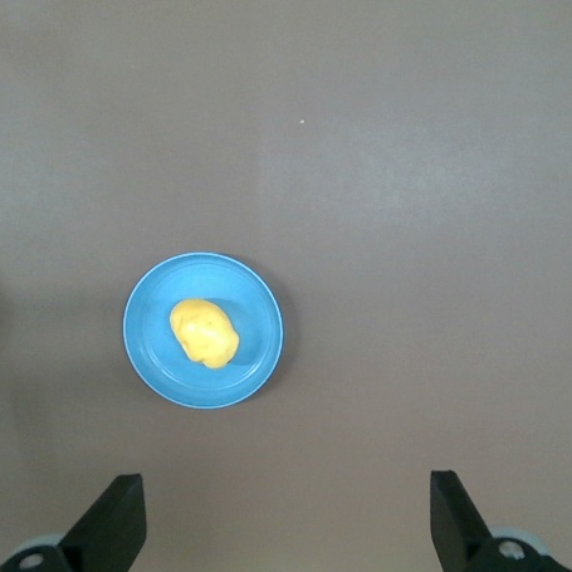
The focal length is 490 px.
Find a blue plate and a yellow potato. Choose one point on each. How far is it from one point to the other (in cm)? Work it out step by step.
Blue plate: at (214, 277), depth: about 60.8 cm
Yellow potato: at (204, 330), depth: about 57.0 cm
Offset across the image: about 6.4 cm
Depth offset = 60.8 - 57.0 = 3.8 cm
Total distance = sqrt(offset across the image^2 + depth offset^2) = sqrt(6.4^2 + 3.8^2) = 7.4 cm
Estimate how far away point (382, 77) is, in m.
0.573
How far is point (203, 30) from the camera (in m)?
0.565
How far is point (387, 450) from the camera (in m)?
0.650
